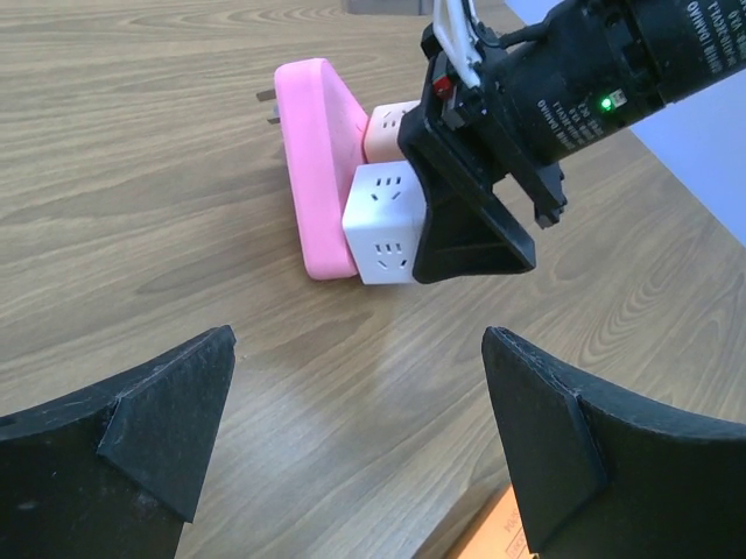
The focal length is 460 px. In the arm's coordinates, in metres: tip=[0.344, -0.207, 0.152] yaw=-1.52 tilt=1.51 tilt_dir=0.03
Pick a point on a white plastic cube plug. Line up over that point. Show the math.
White plastic cube plug: at (385, 210)
Where the gripper would land: (277, 448)
Error right in the picture ≈ 0.031 m
Error up in the picture ≈ 0.113 m
Picture right, in the arm's axes = (cos(yaw), sin(yaw)) = (cos(-1.52), sin(-1.52)) = (0.051, -0.999)
Picture up, in the arm's axes = (-sin(yaw), cos(yaw)) = (0.999, 0.051)
Move = error right × picture right + error up × picture up = 0.031 × (0.051, -0.999) + 0.113 × (0.999, 0.051) = (0.114, -0.025) m
New position = tip + move = (0.344, -0.207) + (0.114, -0.025) = (0.458, -0.232) m
Length of the move = √(0.114² + (-0.025)²) = 0.117 m
Already lined up (within 0.02 m)? 0.117 ≥ 0.02, so no
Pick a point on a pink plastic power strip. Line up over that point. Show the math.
Pink plastic power strip: at (322, 117)
Where the gripper would land: (277, 448)
Error right in the picture ≈ -0.014 m (as if seen from straight overhead; perspective puts the point's pixel right of the landing spot)
Error up in the picture ≈ 0.158 m
Picture right, in the arm's axes = (cos(yaw), sin(yaw)) = (cos(-1.52), sin(-1.52)) = (0.051, -0.999)
Picture up, in the arm's axes = (-sin(yaw), cos(yaw)) = (0.999, 0.051)
Move = error right × picture right + error up × picture up = -0.014 × (0.051, -0.999) + 0.158 × (0.999, 0.051) = (0.157, 0.022) m
New position = tip + move = (0.344, -0.207) + (0.157, 0.022) = (0.501, -0.185) m
Length of the move = √(0.157² + 0.022²) = 0.159 m
Already lined up (within 0.02 m)? 0.159 ≥ 0.02, so no
